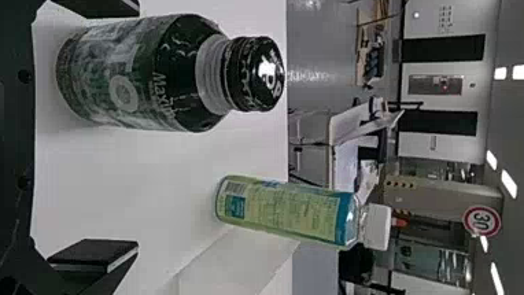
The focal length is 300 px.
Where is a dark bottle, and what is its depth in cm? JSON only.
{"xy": [137, 74], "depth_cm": 14.6}
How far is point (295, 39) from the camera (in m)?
2.61
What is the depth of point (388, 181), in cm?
764.7
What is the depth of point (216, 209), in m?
0.33
